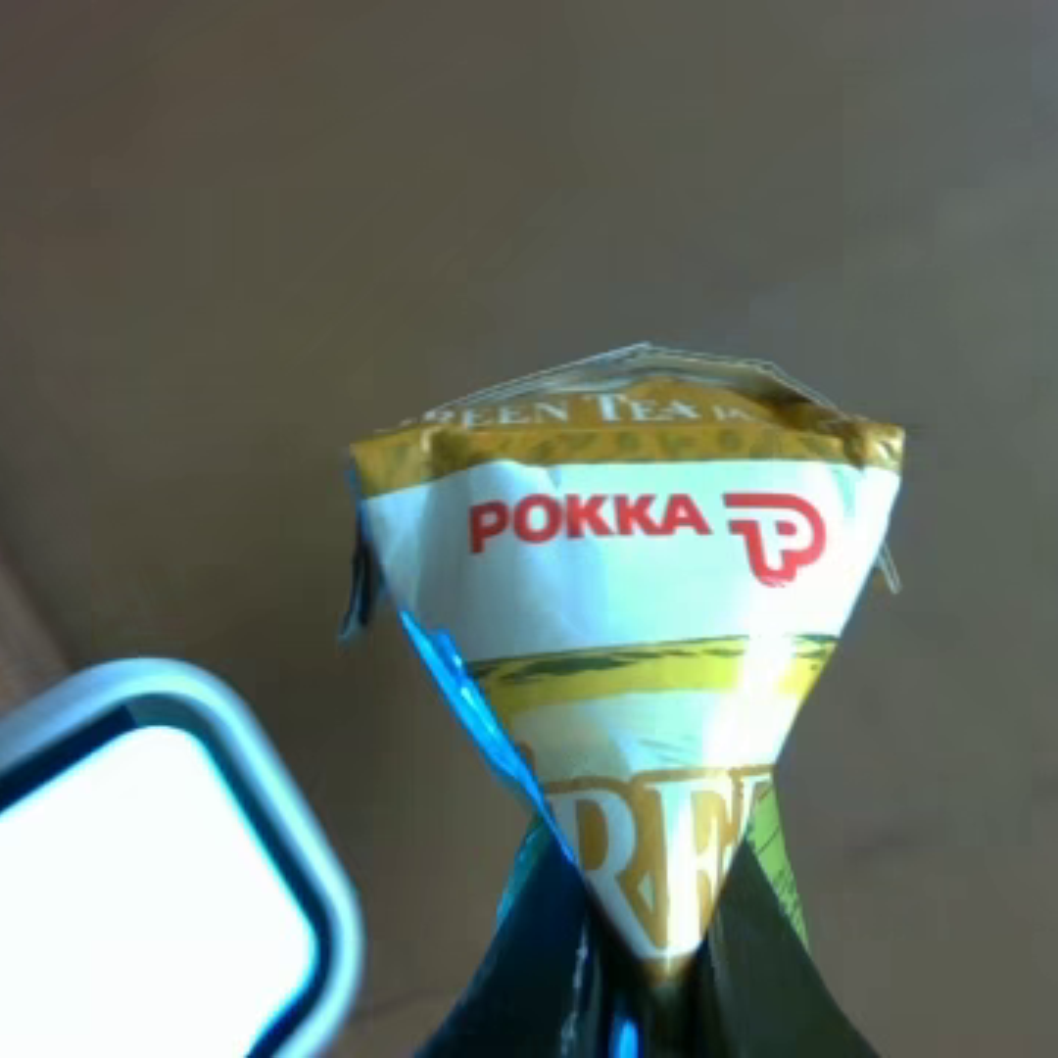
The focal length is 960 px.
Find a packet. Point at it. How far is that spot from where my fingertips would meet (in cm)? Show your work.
Where the fingertips would meet: at (644, 874), depth ≈ 9.5 cm
Packet: at (627, 512), depth ≈ 8.9 cm
Ahead = object depth - fingertip depth = 8.9 - 9.5 = -0.6 cm
Right of the fingertips ≈ -0.2 cm
Down from the fingertips ≈ -3.6 cm
Straight-line distance = sqrt(ahead^2 + right^2 + down^2) = sqrt((-0.6)^2 + (-0.2)^2 + (-3.6)^2) = 3.7 cm
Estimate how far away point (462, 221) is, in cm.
24.0
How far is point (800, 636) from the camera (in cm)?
9.0
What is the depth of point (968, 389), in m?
0.227
